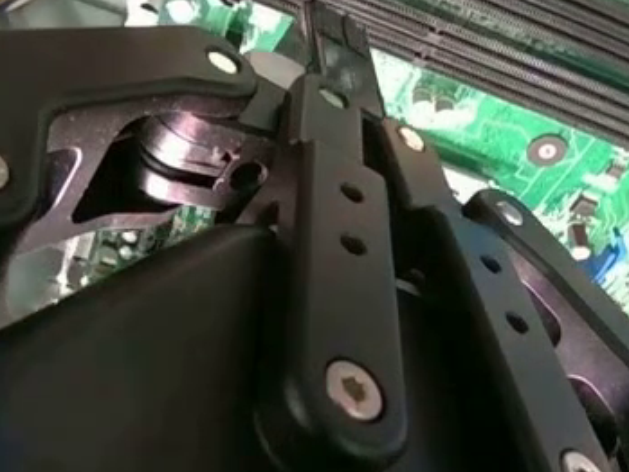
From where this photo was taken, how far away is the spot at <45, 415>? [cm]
~6.0 cm
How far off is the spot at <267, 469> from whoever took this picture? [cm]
~6.8 cm
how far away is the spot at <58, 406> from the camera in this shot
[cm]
~6.1 cm
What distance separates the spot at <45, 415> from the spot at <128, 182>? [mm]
~62 mm
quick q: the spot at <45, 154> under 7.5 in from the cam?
yep
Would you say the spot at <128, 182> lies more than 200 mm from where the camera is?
nope
